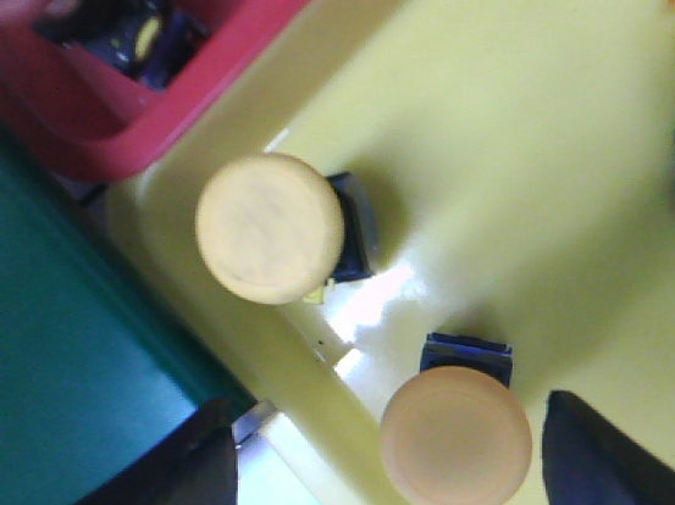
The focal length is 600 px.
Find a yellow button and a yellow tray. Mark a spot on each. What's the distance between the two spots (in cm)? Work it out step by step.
Yellow button: at (270, 225), depth ≈ 15.1 cm
Yellow tray: at (503, 128), depth ≈ 21.7 cm
Difference across the image ≈ 8.2 cm
Depth difference = 21.7 − 15.1 = 6.6 cm
Total distance = √(difference across the image² + depth difference²) = √(8.2² + 6.6²) = 10.5 cm
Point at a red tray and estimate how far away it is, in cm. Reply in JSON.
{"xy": [90, 122], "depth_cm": 22.1}
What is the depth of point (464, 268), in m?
0.221
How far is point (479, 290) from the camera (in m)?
0.221
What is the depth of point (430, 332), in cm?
22.4
